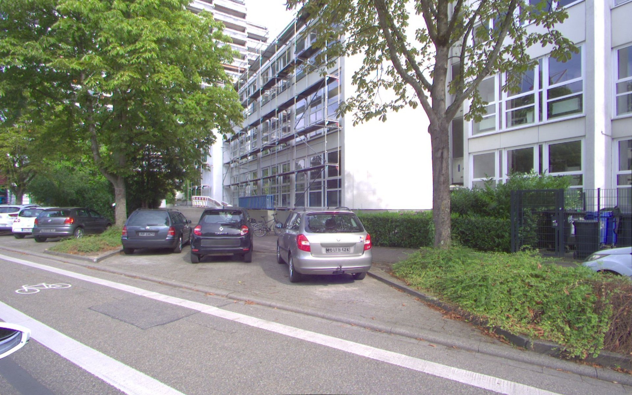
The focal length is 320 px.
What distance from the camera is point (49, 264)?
8691 millimetres

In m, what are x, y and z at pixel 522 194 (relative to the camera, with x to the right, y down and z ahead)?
(6.42, -0.28, 10.06)

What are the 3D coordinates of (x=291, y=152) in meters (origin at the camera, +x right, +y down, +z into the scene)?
(-1.53, -3.06, 20.10)

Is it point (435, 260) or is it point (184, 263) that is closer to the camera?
point (435, 260)

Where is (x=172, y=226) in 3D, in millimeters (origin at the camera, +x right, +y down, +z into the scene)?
(-4546, 703, 10249)

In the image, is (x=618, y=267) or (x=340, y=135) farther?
(x=340, y=135)

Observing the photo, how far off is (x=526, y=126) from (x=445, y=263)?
12.3 meters

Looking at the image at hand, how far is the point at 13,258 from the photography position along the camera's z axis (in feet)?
31.7

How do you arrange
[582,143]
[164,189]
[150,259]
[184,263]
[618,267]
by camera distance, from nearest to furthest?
[618,267]
[184,263]
[150,259]
[582,143]
[164,189]

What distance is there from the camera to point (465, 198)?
37.5 ft

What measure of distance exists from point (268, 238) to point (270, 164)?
28.4 ft

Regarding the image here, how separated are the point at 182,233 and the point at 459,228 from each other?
30.5 ft

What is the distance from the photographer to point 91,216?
1513 cm

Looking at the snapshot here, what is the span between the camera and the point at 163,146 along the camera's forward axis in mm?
18295

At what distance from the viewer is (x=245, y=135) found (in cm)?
2823

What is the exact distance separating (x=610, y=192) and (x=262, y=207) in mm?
17025

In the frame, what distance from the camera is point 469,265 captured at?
20.0 ft

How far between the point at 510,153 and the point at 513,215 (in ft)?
31.2

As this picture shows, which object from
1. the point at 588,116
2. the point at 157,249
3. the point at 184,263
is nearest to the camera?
the point at 184,263

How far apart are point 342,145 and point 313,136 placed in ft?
11.9

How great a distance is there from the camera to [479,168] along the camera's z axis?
17708mm

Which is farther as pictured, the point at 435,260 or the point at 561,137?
the point at 561,137

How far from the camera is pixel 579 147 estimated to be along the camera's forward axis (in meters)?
15.8
